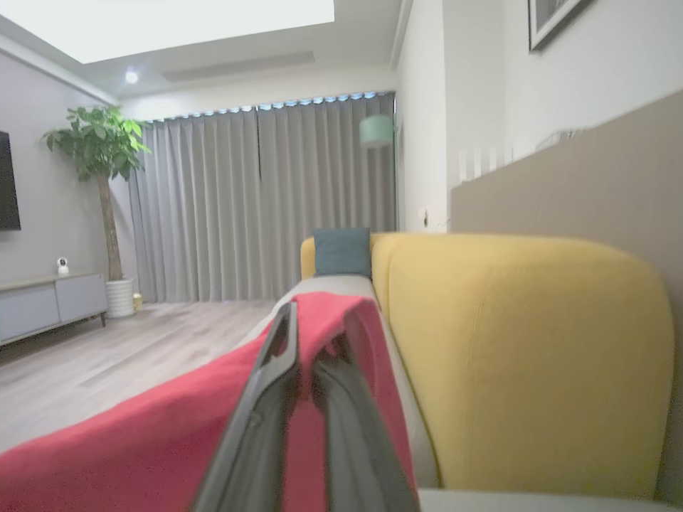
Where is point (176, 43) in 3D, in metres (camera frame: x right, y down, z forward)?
(-1.376, -1.778, 2.893)

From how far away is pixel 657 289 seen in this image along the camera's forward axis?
1.681ft

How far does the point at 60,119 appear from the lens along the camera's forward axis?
2.934 m

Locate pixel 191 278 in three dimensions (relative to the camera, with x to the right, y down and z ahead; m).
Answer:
(-1.745, 0.256, 3.904)

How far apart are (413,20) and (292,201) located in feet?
6.288

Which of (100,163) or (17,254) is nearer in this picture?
(17,254)

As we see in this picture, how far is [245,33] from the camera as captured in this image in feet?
9.460

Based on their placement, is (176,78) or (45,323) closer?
(45,323)

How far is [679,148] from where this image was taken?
1.740 ft

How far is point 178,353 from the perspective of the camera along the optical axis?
2.103m

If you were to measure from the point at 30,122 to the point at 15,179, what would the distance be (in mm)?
533

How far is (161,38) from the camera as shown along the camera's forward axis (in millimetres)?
2792

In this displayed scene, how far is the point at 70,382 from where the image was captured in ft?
5.476

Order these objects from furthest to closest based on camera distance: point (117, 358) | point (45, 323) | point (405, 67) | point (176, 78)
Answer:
point (176, 78) → point (405, 67) → point (45, 323) → point (117, 358)

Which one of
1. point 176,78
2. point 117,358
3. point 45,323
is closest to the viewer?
point 117,358

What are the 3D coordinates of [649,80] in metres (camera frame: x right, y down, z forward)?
(0.753, -0.430, 0.936)

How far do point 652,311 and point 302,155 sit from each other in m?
3.609

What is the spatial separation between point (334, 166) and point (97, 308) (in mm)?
2663

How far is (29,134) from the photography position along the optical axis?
261.4 centimetres

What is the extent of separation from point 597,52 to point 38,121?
144.80 inches

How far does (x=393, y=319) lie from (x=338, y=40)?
292.8cm

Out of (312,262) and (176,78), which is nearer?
(312,262)

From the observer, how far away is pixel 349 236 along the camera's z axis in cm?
291.4
